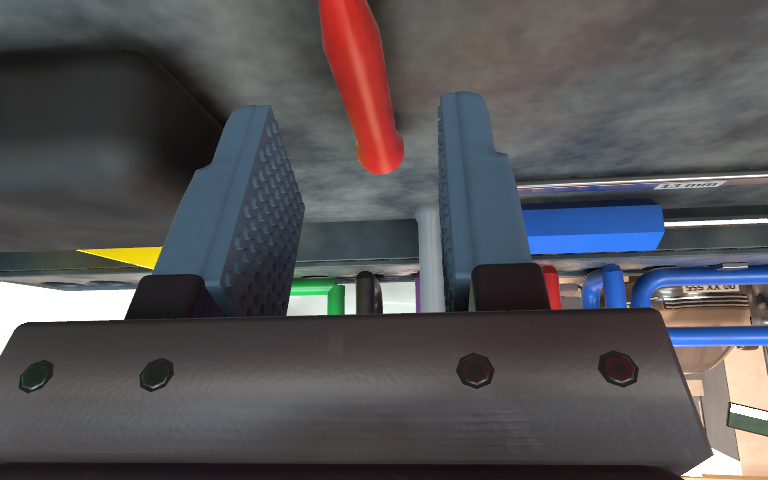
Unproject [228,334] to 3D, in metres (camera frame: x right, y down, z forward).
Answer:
(-0.022, 0.014, 0.069)

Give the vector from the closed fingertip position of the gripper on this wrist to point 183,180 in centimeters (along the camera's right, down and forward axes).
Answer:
(-5.2, 0.5, 0.9)

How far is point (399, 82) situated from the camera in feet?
0.495

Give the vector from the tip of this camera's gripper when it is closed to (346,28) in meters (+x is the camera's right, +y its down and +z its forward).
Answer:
(-0.003, -0.023, -0.026)

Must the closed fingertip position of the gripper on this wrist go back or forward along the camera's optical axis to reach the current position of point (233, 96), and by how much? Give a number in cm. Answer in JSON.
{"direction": "forward", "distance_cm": 2.8}

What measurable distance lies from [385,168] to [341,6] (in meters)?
0.080

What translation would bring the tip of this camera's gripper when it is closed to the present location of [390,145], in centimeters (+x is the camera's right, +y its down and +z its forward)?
(0.7, -1.0, 3.5)

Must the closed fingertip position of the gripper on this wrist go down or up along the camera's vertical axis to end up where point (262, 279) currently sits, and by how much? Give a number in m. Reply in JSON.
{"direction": "down", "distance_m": 0.030}

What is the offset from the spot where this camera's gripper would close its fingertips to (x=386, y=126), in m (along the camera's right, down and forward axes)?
(0.006, -0.013, 0.021)

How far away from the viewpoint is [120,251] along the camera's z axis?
0.274 metres

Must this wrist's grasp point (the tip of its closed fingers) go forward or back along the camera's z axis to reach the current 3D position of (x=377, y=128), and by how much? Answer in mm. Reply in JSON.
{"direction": "forward", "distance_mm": 19}

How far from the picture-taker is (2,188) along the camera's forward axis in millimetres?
125

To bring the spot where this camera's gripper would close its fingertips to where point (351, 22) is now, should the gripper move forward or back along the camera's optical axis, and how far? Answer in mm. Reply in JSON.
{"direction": "back", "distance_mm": 27}

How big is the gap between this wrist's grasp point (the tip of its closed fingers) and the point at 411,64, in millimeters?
34

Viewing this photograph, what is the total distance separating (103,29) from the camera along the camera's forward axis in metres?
0.124

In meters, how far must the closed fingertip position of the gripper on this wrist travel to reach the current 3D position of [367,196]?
0.135

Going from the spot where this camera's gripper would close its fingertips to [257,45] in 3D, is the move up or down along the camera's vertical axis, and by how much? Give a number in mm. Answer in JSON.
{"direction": "up", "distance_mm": 31}

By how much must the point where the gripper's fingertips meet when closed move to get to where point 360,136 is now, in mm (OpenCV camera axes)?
(-2, -11, 26)
